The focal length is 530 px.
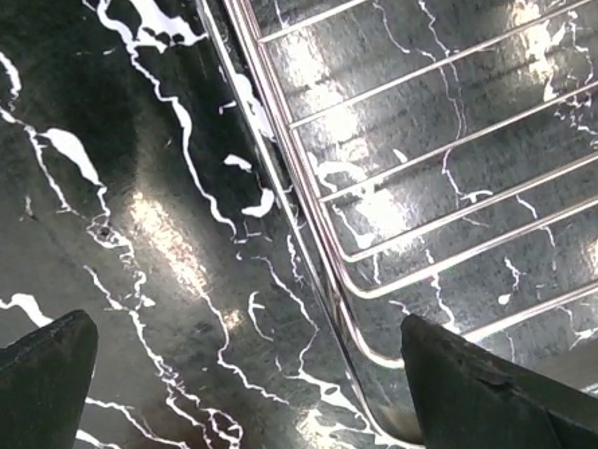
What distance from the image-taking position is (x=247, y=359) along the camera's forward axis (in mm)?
247

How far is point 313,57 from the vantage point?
0.205 meters

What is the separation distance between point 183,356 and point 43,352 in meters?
0.138

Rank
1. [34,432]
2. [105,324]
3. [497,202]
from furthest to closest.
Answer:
[497,202]
[105,324]
[34,432]

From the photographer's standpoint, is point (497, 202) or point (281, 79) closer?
point (281, 79)

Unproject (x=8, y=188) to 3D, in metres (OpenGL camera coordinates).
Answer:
(-0.113, 0.014, -0.197)

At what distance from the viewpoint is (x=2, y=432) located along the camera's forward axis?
0.087 m

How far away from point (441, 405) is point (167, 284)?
0.139 metres

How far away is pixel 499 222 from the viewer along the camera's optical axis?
249 millimetres

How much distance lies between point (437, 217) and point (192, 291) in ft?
0.375

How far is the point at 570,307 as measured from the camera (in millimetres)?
276

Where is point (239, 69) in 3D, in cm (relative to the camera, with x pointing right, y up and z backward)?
(-2.3, 5.9, -20.1)

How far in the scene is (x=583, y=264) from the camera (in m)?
0.268

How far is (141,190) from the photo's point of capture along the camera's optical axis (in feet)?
0.683

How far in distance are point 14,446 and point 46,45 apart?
0.475 feet

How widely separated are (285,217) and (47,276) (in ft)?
0.340

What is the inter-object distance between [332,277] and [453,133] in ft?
0.264

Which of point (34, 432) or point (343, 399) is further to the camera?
point (343, 399)

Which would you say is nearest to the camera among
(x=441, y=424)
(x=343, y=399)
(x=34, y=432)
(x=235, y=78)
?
(x=34, y=432)

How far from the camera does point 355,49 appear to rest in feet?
0.681

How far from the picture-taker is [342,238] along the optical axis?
235 mm

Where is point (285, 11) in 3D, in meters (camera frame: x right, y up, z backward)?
(-0.005, 0.078, -0.197)

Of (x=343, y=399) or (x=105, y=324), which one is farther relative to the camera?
(x=343, y=399)
